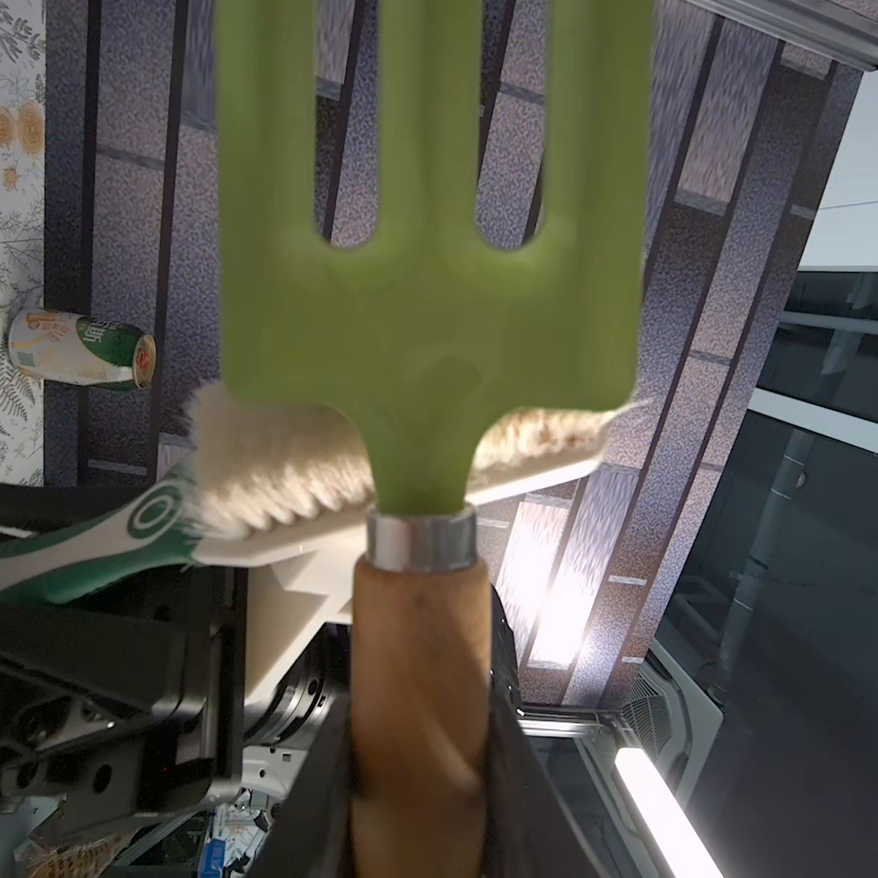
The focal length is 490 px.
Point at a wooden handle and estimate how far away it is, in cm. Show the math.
Position in the image: (421, 620)
Endpoints: (350, 717), (487, 721)
Size in the image = √((487 - 350)² + (721 - 717)²) = 137 px
True size ≈ 2.1 cm
Depth = focal length × true size / size in the image = 490 × 2.1 / 137 = 7.5 cm
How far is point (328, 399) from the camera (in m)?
0.075
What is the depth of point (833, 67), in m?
0.645
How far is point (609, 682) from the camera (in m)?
0.876
